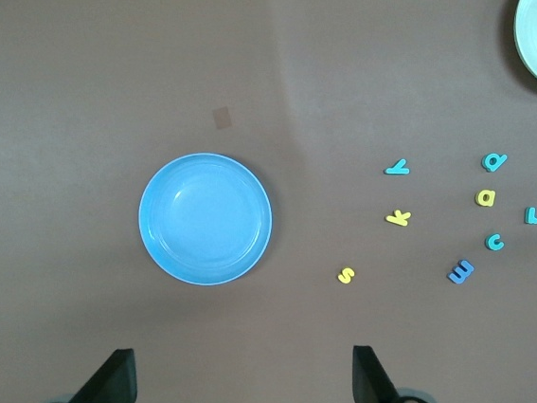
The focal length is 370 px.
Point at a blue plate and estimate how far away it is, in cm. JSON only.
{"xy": [205, 220], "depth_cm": 56.3}
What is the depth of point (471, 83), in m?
0.539
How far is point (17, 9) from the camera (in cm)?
52.9
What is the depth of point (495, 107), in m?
0.544
